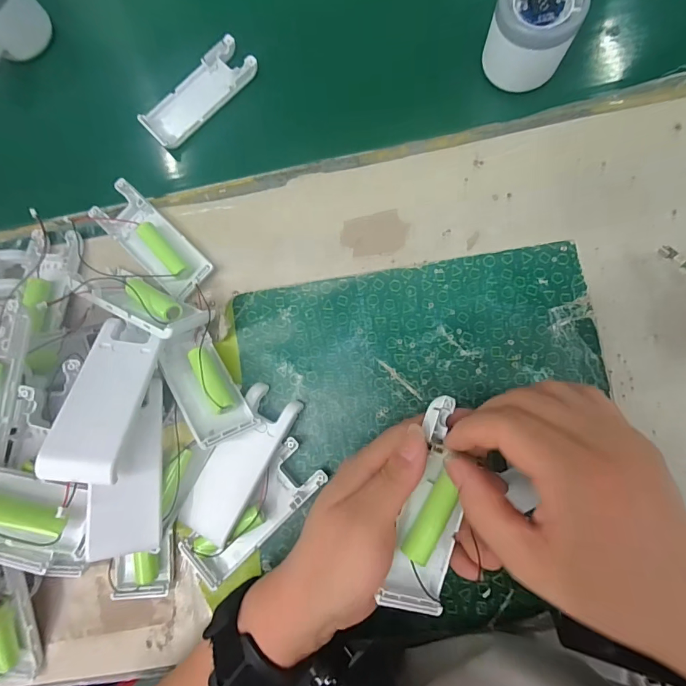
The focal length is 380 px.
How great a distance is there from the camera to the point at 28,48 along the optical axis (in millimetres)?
353

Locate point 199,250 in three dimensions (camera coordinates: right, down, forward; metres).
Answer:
(-0.110, -0.071, 0.293)

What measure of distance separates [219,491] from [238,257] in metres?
0.168

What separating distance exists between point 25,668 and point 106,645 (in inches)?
2.06

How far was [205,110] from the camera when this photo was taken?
1.067 feet

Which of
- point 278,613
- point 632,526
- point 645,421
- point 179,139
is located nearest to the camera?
point 632,526

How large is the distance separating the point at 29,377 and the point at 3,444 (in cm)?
4.3

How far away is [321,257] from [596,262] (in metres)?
0.195

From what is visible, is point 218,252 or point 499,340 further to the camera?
point 218,252

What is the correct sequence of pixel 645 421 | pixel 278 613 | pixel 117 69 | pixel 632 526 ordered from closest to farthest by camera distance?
pixel 632 526 → pixel 278 613 → pixel 645 421 → pixel 117 69

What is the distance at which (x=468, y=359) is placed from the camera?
26.8cm

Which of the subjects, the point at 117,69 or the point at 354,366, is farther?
the point at 117,69

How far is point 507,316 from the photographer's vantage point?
0.880ft

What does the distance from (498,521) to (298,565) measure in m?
0.097

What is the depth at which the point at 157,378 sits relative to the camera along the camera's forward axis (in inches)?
9.80

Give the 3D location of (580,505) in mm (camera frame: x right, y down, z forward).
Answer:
(83, 57, 133)

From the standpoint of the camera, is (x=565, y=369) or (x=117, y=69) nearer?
(x=565, y=369)

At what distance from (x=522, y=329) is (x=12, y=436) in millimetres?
325

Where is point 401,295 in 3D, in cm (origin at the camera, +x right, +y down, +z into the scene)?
(4.2, -3.4, 27.7)

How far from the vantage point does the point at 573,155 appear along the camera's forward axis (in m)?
0.279

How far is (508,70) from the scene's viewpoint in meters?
0.295

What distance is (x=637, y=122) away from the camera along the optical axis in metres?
0.275

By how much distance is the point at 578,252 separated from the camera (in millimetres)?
270
